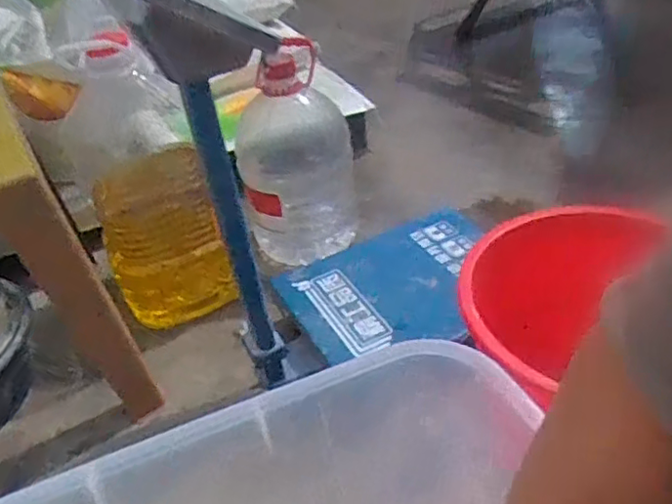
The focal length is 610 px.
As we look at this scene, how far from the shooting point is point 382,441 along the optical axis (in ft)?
1.840

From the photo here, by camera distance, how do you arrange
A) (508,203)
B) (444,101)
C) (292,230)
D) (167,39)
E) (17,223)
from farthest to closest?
(444,101)
(508,203)
(292,230)
(17,223)
(167,39)

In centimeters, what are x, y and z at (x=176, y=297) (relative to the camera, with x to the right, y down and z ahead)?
(-30.2, 8.6, 115.5)

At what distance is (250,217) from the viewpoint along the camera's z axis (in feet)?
3.990

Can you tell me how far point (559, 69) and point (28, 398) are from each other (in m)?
1.810

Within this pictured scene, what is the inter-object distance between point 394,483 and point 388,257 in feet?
1.903

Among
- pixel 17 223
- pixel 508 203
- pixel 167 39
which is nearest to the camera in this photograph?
pixel 167 39

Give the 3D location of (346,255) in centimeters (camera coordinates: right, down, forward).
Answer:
(1.9, 0.6, 112.3)

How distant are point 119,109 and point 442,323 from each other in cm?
74.4

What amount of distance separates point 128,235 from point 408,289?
19.82 inches

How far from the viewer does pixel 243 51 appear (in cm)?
56.3

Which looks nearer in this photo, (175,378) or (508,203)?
(175,378)

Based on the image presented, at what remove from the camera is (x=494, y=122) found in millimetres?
1655

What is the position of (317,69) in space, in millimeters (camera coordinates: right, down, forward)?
(-45, -450, 1512)

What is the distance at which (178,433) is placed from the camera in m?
0.479

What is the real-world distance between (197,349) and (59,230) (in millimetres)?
308

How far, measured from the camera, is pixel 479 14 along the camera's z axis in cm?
230.9

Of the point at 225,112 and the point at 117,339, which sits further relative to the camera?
the point at 225,112

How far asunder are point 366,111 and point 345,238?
0.404m

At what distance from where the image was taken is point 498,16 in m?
2.404

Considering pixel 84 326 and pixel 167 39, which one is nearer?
pixel 167 39

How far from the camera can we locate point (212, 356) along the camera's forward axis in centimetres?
106.2

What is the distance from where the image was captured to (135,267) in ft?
3.638
